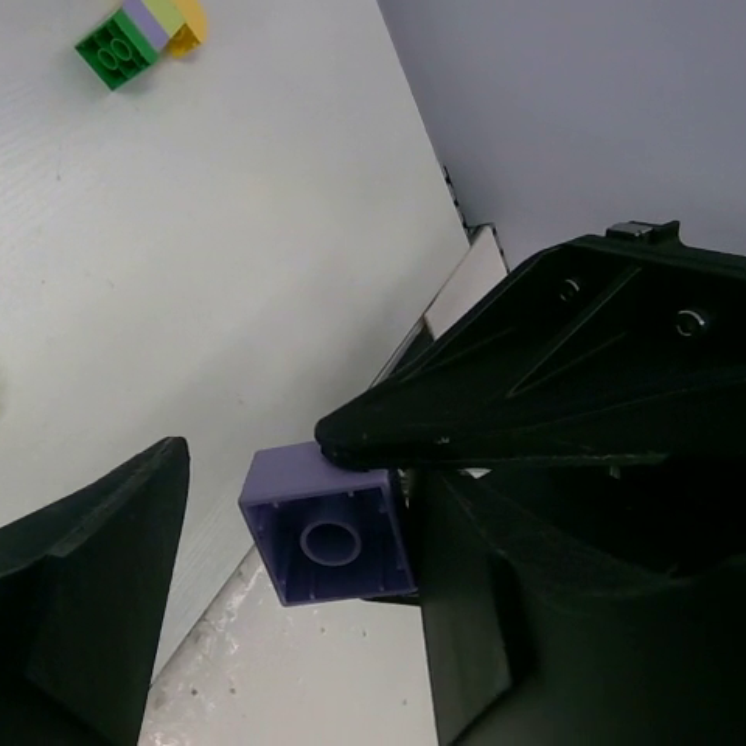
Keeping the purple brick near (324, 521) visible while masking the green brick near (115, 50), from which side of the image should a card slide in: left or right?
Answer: left
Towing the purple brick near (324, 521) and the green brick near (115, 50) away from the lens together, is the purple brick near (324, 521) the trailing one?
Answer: yes
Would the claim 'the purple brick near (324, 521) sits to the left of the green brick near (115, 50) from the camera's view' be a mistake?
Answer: yes
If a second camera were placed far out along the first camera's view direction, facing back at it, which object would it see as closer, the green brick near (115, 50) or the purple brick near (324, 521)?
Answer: the green brick
